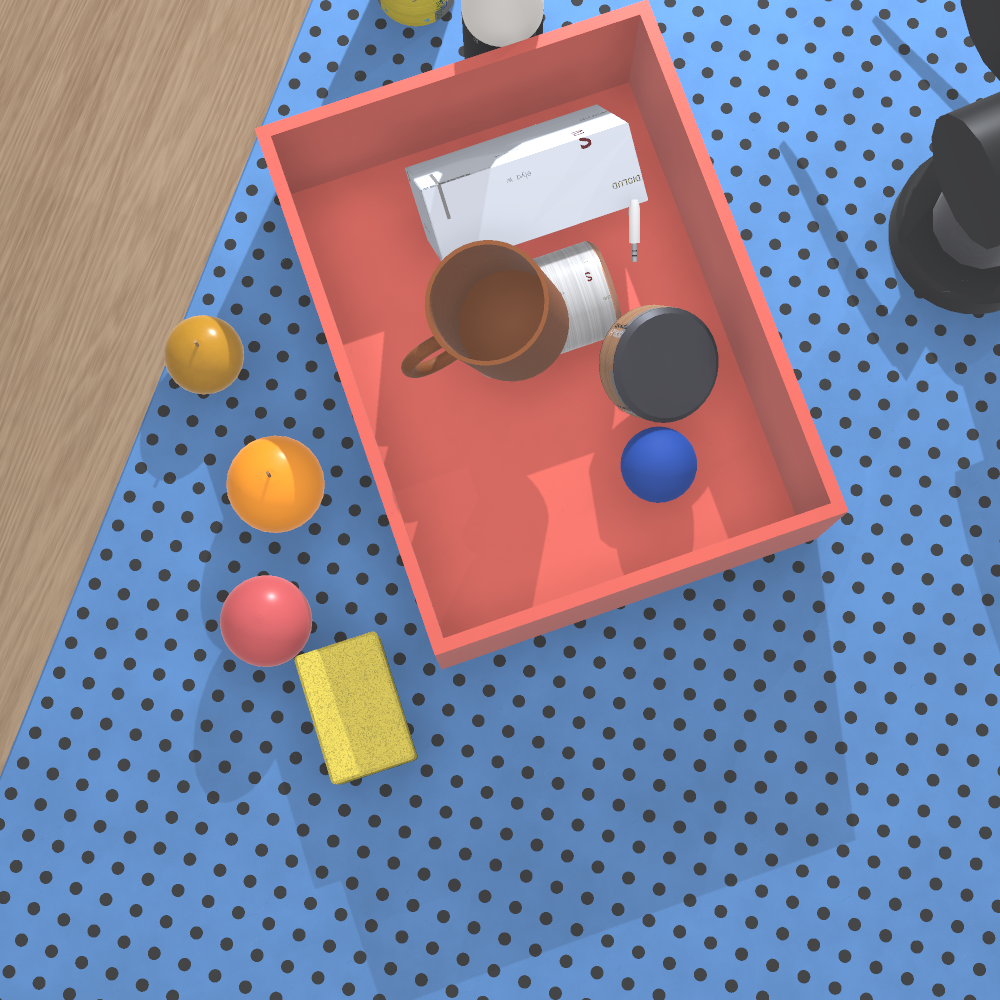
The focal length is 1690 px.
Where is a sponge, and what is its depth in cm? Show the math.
Position in the image: (355, 708)
Endpoints: (335, 644), (375, 772)
Apparent span = √((375 − 335)² + (772 − 644)²) = 134 px
True span ≈ 9.6 cm
Distance = focal length × true span ÷ apparent span = 1690 × 9.6 ÷ 134 = 121.1 cm
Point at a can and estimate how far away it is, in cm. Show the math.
Position in the image: (658, 363)
Endpoints: (602, 346), (715, 379)
Apparent span = √((715 − 602)² + (379 − 346)²) = 118 px
True span ≈ 8.8 cm
Distance = focal length × true span ÷ apparent span = 1690 × 8.8 ÷ 118 = 126.0 cm
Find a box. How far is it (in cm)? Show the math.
Position in the image: (528, 181)
Endpoints: (421, 219), (634, 148)
Apparent span = √((634 − 421)² + (219 − 148)²) = 225 px
True span ≈ 16.2 cm
Distance = focal length × true span ÷ apparent span = 1690 × 16.2 ÷ 225 = 121.7 cm
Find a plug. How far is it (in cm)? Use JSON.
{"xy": [634, 226], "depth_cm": 123.0}
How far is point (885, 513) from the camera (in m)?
1.278
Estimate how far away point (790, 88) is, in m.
1.339
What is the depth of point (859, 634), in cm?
126.2
